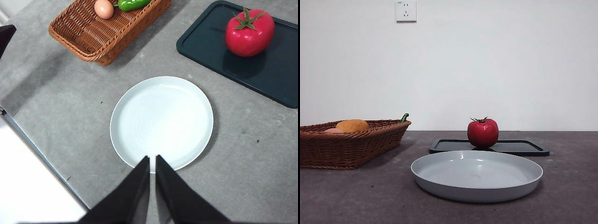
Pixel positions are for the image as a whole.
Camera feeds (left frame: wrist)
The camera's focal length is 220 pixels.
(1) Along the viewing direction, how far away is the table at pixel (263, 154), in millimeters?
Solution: 333 mm.
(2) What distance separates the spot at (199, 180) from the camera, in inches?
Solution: 13.4 in.
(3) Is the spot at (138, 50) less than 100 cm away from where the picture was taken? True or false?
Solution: True.
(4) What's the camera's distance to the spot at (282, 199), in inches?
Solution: 11.9 in.
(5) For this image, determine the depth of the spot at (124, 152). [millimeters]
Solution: 383 mm.
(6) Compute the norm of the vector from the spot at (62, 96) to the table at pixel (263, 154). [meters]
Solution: 0.416 m.
